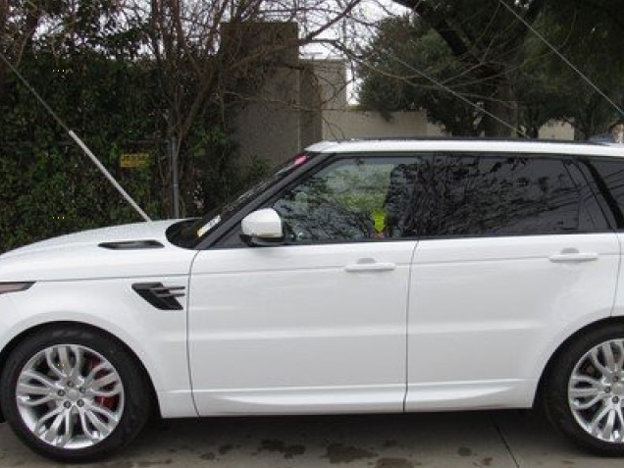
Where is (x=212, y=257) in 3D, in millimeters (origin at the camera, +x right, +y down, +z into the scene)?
(-520, 125, 3836)

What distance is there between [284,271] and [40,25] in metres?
5.44

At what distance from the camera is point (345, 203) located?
4052mm

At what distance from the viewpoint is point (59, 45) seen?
8089 millimetres

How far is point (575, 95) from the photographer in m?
29.4

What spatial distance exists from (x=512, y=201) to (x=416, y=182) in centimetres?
54

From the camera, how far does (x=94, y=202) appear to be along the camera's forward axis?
868cm

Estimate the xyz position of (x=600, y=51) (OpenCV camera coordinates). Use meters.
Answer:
(7.37, -4.66, 18.07)

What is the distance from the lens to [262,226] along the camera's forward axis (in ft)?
11.9

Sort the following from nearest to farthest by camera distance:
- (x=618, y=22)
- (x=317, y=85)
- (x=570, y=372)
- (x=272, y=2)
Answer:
(x=570, y=372) → (x=272, y=2) → (x=317, y=85) → (x=618, y=22)

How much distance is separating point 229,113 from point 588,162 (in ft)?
19.0

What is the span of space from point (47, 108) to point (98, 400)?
457 centimetres

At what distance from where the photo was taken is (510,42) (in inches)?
500

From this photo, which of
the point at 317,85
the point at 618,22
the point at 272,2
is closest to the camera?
the point at 272,2

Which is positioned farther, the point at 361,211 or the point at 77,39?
the point at 77,39

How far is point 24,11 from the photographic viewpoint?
724cm

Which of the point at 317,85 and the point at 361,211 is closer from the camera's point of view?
the point at 361,211

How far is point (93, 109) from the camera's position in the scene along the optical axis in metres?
8.42

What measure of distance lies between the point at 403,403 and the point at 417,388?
11 centimetres

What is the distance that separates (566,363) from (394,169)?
4.64ft

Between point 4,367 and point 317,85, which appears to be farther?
point 317,85

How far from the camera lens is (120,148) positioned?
8.59 meters

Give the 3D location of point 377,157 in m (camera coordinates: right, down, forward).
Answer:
(0.37, -0.43, 4.01)
